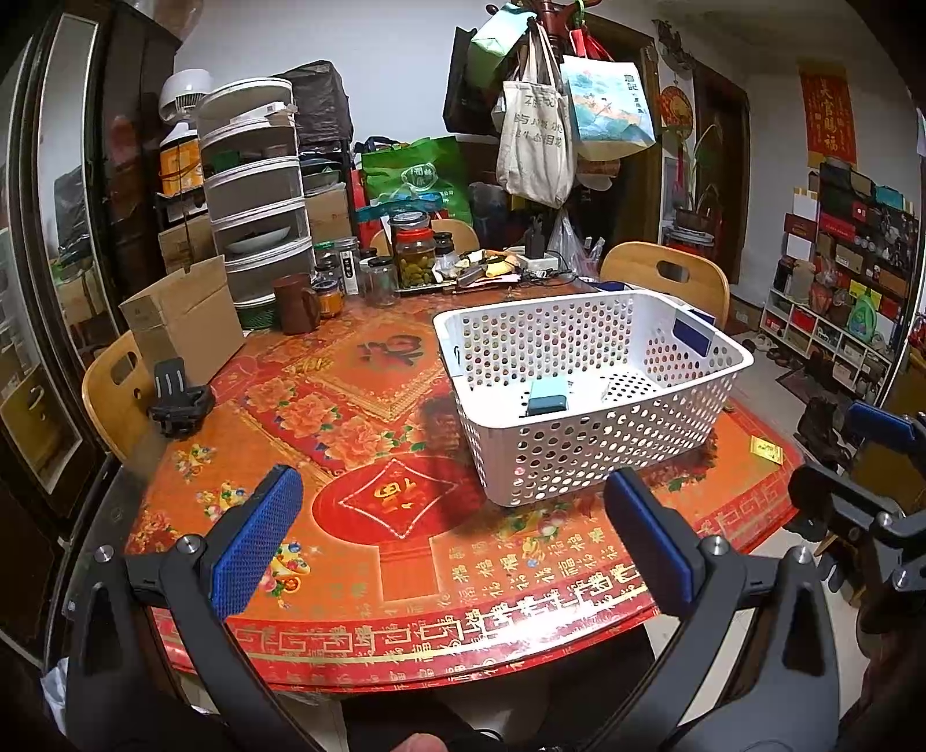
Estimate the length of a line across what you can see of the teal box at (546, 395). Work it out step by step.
True span ≈ 4.7 cm
Edges: (528, 398), (568, 392)
Apparent span = √((568 − 528)² + (398 − 392)²) = 40 px
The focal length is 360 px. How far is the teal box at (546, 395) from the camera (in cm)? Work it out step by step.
Distance from the camera = focal length × true span / apparent span = 360 × 4.7 / 40 = 42.3 cm
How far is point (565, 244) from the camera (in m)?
1.171
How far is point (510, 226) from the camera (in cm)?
146.3
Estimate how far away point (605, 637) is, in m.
0.213
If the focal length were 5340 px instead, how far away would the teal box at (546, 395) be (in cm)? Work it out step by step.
Distance from the camera = focal length × true span / apparent span = 5340 × 4.7 / 40 = 627.5 cm
